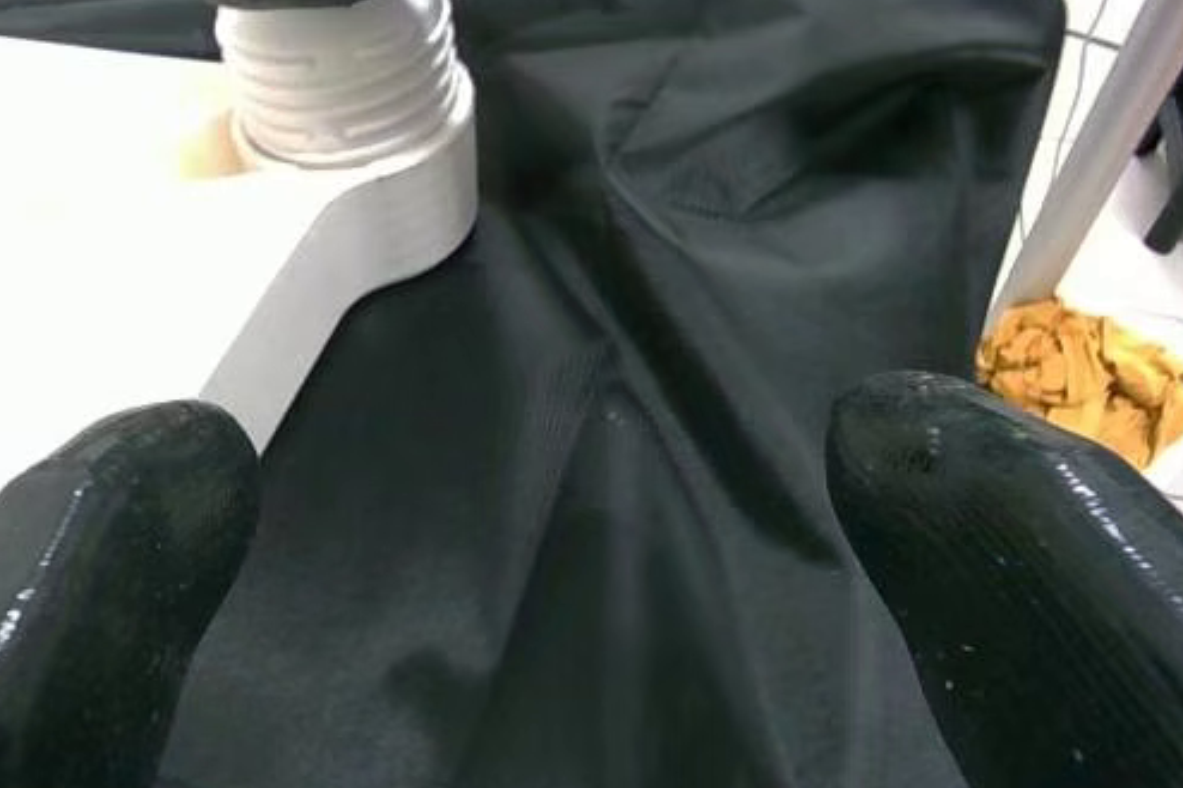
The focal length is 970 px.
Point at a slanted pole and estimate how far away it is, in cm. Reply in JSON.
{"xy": [1117, 92], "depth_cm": 72.5}
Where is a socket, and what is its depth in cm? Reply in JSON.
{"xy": [348, 101], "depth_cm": 19.6}
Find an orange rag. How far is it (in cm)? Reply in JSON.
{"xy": [1083, 370], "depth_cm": 85.0}
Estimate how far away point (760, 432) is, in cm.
17.6
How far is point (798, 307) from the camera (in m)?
0.198
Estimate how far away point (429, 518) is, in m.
0.170
